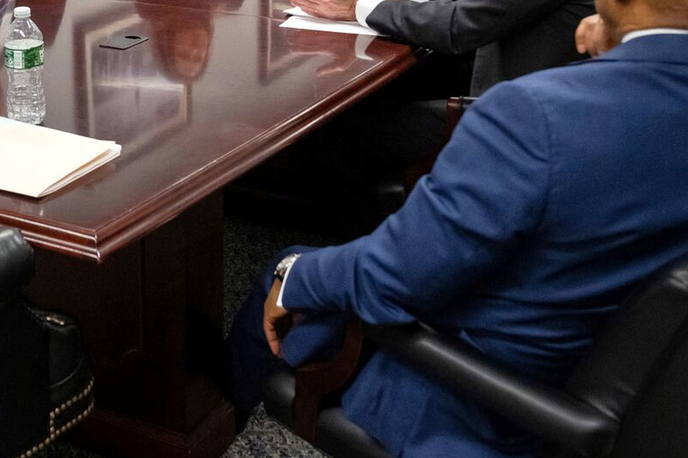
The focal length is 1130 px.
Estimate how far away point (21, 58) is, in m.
2.068
